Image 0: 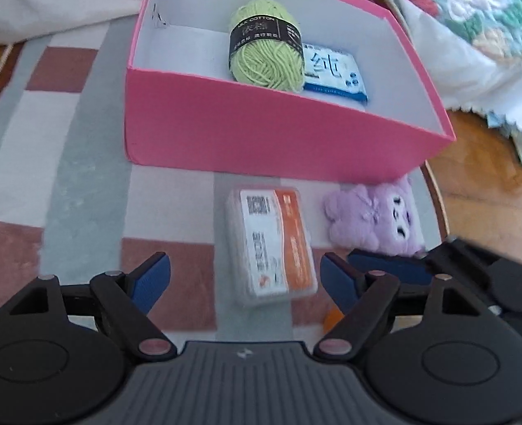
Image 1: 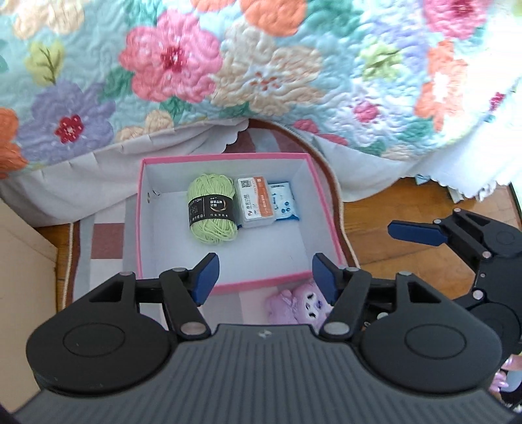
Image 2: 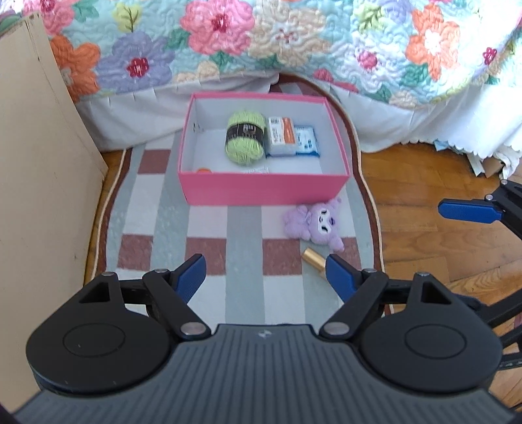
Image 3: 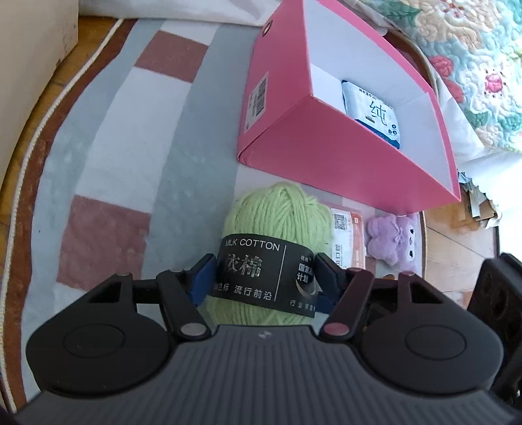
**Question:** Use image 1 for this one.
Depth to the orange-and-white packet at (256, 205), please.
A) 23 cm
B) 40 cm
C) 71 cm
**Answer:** B)

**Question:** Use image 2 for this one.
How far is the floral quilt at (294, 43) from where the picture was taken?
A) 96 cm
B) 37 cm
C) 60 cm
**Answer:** B)

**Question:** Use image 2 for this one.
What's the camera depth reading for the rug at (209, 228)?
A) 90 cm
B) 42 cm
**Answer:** B)

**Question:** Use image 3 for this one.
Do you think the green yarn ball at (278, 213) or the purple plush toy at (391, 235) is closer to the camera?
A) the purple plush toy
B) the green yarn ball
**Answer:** B)

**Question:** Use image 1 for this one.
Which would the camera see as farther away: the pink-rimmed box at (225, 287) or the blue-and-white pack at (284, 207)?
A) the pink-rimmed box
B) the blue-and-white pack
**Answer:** B)

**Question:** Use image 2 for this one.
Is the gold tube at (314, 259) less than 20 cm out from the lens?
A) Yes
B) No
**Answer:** B)

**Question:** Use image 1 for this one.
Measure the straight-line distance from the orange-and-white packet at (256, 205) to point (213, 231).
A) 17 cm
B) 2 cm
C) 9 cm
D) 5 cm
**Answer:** C)

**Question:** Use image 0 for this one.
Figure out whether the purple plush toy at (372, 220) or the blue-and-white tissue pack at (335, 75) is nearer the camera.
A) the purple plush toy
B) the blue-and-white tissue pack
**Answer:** A)

